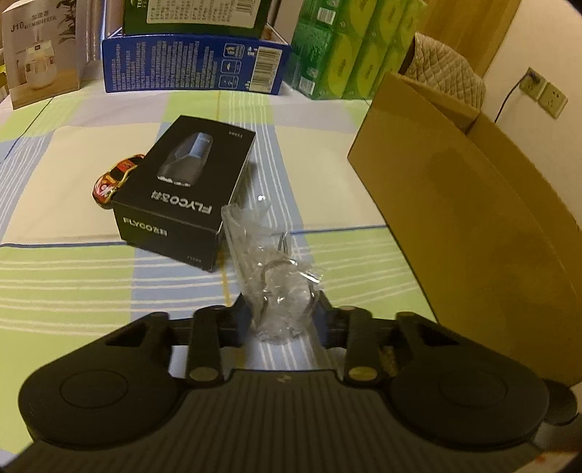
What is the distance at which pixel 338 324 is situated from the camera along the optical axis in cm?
10.4

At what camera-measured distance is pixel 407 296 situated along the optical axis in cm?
22.7

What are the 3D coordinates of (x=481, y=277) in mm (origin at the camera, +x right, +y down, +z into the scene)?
(153, 36, 167)

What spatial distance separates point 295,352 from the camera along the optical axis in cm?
17.3

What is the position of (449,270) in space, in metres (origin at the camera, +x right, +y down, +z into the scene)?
(0.141, 0.034, 0.201)

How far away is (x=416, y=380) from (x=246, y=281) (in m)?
0.096

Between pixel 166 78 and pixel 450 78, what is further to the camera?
pixel 450 78

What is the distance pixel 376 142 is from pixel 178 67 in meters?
0.291

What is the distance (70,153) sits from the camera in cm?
22.3

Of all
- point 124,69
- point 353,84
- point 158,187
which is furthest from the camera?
point 353,84

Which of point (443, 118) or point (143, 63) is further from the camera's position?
point (143, 63)

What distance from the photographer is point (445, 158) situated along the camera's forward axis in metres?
0.192

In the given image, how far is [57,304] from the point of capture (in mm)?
140

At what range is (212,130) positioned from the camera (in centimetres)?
22.6

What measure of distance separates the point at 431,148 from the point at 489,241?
94 mm

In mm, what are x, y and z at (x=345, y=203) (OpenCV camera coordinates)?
(65, -30, 282)

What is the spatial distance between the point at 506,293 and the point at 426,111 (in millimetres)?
166

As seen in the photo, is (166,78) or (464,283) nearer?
(464,283)

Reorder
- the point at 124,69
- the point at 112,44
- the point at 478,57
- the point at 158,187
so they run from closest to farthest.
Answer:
the point at 158,187 < the point at 112,44 < the point at 124,69 < the point at 478,57

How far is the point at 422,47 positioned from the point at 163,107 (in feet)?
1.937

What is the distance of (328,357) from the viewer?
176 mm

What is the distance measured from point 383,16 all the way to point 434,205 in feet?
1.247

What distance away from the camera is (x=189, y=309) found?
17.3cm
